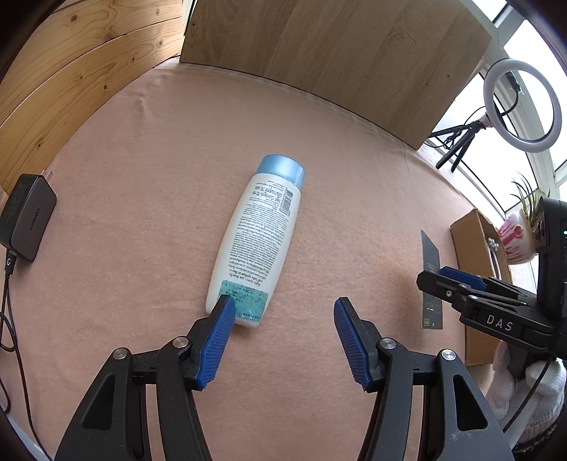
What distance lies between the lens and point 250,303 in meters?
0.13

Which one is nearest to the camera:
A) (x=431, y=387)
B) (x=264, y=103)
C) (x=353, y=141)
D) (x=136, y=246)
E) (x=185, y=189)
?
(x=431, y=387)

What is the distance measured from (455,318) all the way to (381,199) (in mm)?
201

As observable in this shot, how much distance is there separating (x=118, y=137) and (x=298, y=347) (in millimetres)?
266

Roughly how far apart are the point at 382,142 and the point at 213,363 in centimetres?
40.8

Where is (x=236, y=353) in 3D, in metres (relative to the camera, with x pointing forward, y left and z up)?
(0.130, 0.032, -0.074)

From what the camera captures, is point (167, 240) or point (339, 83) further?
point (339, 83)

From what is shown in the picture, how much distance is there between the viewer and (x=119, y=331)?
105 mm

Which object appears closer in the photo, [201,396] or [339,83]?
[201,396]

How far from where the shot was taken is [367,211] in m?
0.23

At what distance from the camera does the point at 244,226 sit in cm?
14.5

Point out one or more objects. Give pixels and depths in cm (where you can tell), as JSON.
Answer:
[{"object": "ring light", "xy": [521, 106]}, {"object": "black charger", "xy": [26, 216]}, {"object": "white lotion bottle", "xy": [258, 237], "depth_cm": 14.4}, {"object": "card", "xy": [431, 266]}]

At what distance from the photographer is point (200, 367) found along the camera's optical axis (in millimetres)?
64

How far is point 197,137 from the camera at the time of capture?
0.645 ft

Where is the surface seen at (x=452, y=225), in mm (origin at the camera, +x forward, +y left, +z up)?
(304, -299, 28)

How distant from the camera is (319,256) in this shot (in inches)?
7.30

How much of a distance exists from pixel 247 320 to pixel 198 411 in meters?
0.07

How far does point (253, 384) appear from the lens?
0.12 metres
